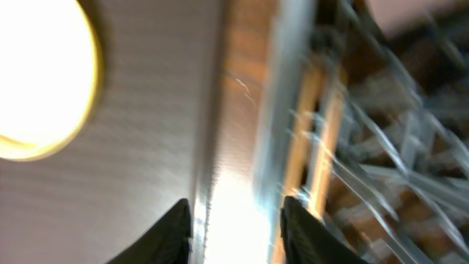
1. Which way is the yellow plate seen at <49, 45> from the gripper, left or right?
Left.
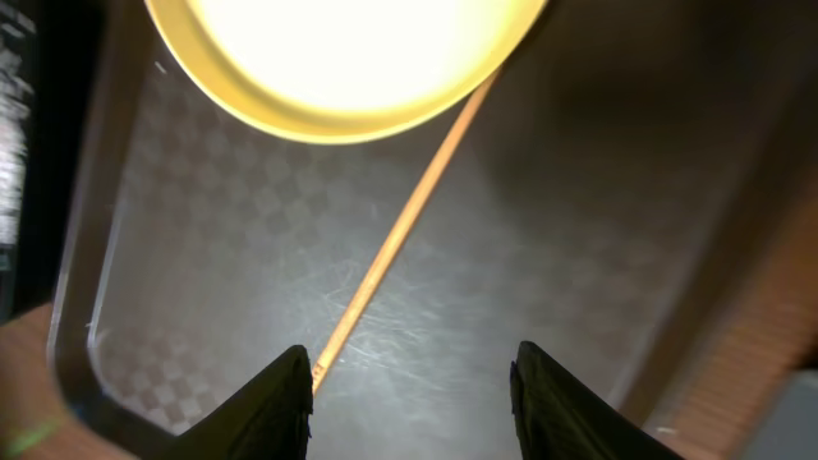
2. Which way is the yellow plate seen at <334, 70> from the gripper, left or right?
Left.
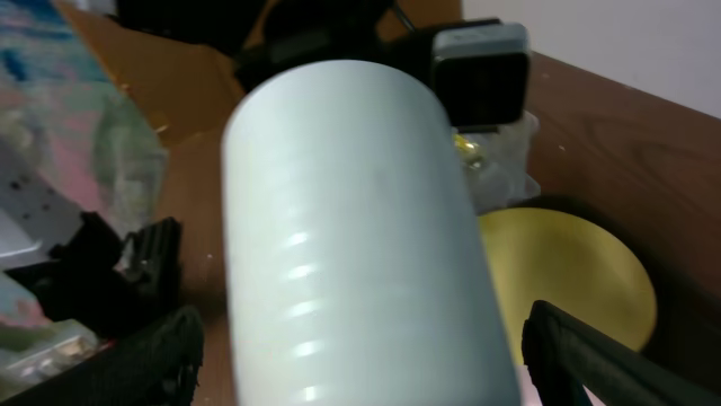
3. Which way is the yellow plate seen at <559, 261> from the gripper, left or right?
Right.
